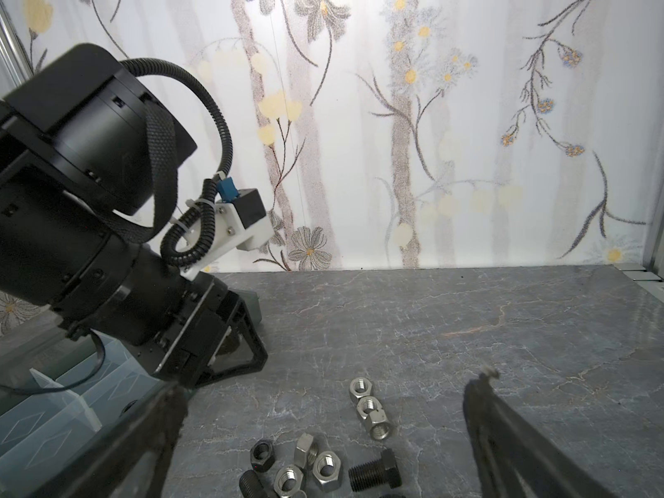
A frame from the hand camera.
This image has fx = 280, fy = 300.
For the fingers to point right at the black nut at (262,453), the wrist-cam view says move down.
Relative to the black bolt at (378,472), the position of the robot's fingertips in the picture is higher.
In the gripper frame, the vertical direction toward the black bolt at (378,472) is down.
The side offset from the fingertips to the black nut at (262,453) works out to 5.6 cm to the left.
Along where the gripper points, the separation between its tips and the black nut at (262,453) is 9.8 cm.
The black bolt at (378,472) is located 19.0 cm from the end effector's fingertips.
